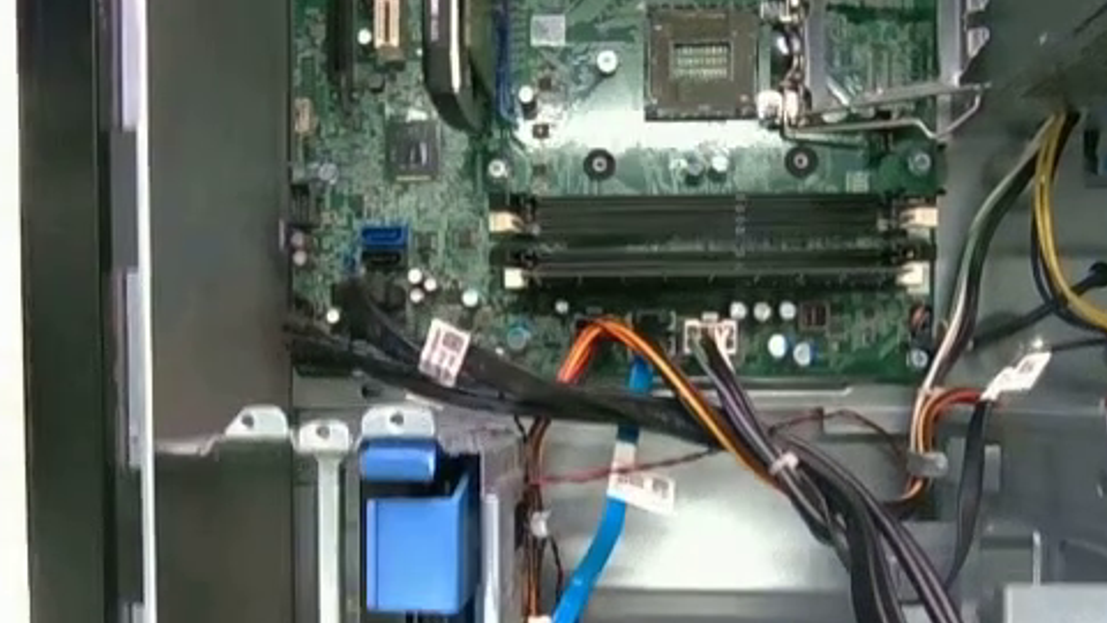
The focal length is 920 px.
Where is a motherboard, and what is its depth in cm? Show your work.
Pixel: (639, 95)
Endpoints: (294, 125), (942, 125)
Size in pixels = 942 - 294 = 648 px
Actual size ~ 24.4 cm
Depth = focal length * actual size / size in pixels = 920 * 24.4 / 648 = 34.6 cm
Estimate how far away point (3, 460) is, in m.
0.394
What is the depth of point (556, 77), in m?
0.349
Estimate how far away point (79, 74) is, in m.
0.201
